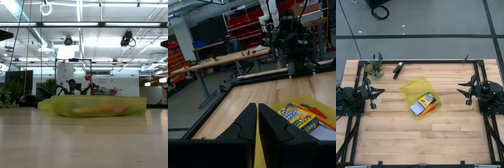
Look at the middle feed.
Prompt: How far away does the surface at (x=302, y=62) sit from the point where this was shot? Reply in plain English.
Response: The camera is separated from the surface at (x=302, y=62) by 73 centimetres.

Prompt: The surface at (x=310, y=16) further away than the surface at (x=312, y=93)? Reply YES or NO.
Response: YES

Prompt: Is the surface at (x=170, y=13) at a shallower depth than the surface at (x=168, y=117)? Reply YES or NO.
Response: NO

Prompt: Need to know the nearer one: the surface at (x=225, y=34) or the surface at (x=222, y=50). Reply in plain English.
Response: Of the surface at (x=225, y=34) and the surface at (x=222, y=50), nearest the camera position is the surface at (x=222, y=50).

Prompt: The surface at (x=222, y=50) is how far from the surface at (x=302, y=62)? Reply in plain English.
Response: The surface at (x=222, y=50) lies at a distance from the surface at (x=302, y=62) of about 360 centimetres.

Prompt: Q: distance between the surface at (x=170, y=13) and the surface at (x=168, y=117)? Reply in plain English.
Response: The real-world distance between the surface at (x=170, y=13) and the surface at (x=168, y=117) is approximately 439 centimetres.

